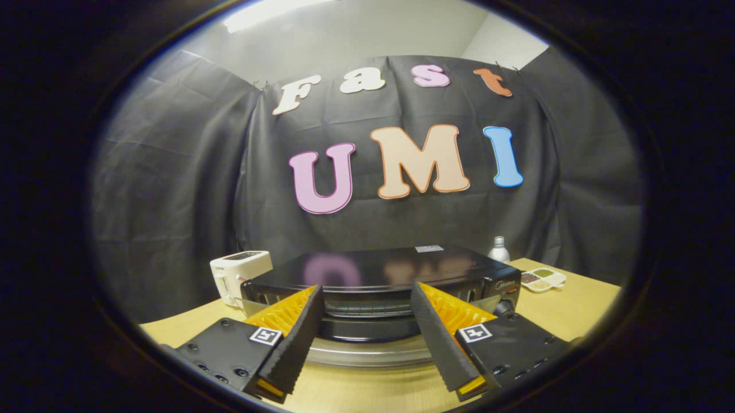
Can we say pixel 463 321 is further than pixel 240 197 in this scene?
No

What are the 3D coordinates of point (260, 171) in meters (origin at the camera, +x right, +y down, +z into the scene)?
(-0.559, -0.248, 0.809)

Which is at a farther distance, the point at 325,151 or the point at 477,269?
the point at 325,151

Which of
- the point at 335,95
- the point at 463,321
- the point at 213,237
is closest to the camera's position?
the point at 463,321

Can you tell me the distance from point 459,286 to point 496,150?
0.741 meters

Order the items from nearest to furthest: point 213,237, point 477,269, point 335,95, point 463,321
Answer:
1. point 463,321
2. point 477,269
3. point 213,237
4. point 335,95

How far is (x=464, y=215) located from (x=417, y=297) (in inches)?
24.67

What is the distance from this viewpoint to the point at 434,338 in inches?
3.03

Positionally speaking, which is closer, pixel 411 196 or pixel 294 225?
pixel 411 196

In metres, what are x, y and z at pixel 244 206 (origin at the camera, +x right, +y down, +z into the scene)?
(-0.656, -0.046, 0.808)

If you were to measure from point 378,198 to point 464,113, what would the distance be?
59.2cm

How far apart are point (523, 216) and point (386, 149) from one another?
2.191 feet

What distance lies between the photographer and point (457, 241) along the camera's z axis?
668 millimetres

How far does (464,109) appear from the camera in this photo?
64.4cm

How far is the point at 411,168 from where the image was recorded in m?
0.682

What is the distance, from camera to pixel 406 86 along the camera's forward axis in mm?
695

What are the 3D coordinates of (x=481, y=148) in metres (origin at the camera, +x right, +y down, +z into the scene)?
(0.451, -0.308, 0.636)

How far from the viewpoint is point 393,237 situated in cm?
70.6

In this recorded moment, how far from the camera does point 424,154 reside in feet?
2.200

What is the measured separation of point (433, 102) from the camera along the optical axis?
2.198 feet

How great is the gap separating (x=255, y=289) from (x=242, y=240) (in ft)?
2.692

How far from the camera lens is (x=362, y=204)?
72.3cm

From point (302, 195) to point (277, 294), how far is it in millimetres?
648
